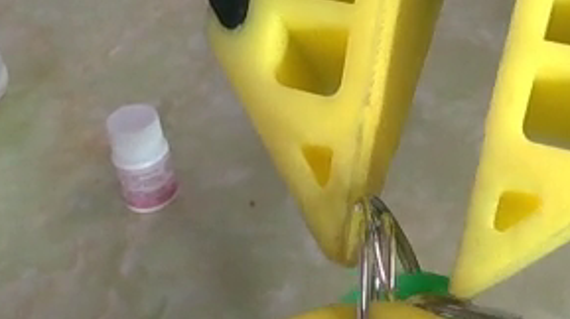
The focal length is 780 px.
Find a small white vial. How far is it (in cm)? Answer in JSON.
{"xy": [137, 134], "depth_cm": 37.6}
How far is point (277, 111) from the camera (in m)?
0.108
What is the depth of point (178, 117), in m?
0.469
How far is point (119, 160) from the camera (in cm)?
38.2
